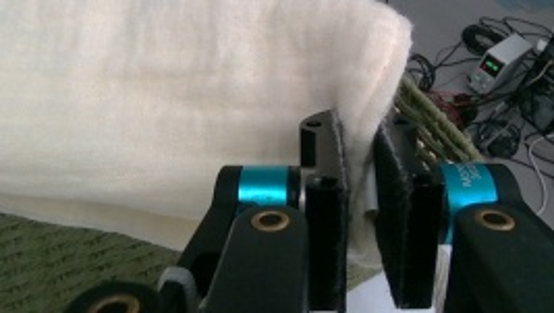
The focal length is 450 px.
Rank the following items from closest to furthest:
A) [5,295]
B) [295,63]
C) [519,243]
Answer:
[519,243]
[295,63]
[5,295]

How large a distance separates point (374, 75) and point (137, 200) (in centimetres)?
8.6

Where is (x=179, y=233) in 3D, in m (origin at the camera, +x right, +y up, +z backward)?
(-0.035, -0.028, -0.168)

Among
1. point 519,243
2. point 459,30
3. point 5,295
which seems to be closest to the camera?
point 519,243

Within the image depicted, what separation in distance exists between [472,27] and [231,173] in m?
1.940

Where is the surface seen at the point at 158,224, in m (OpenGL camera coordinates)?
(-0.043, -0.025, -0.168)

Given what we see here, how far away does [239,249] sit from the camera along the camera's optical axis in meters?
0.066

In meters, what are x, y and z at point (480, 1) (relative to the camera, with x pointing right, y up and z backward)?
(0.933, 0.714, -1.970)

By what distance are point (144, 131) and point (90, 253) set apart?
0.593ft

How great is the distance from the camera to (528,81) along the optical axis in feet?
4.507

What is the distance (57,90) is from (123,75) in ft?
0.066

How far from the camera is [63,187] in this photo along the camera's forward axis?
14.8 cm

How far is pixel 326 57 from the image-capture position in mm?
128

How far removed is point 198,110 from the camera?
0.464 feet

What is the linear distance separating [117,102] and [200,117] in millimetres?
26

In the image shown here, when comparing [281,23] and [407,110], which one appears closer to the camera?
[281,23]

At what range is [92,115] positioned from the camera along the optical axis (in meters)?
0.141

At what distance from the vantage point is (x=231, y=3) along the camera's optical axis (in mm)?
143

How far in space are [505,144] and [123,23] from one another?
140.4 centimetres

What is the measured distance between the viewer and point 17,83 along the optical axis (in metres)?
0.142

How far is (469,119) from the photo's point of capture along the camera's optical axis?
4.672 ft

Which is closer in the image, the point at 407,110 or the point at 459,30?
the point at 407,110

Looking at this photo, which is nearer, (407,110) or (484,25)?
(407,110)
